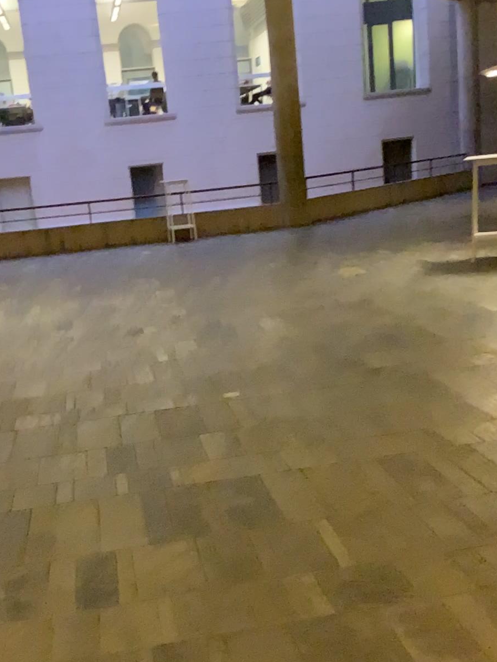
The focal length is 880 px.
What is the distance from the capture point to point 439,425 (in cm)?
453

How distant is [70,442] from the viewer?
4.85 m

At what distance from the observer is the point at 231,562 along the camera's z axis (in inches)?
129

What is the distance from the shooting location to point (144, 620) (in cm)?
289

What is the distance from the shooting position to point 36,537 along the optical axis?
11.9 feet

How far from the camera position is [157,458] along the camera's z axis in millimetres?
4465

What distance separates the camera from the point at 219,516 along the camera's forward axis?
370cm

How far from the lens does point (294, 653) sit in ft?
8.59

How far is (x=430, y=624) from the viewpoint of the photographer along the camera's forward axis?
271 cm
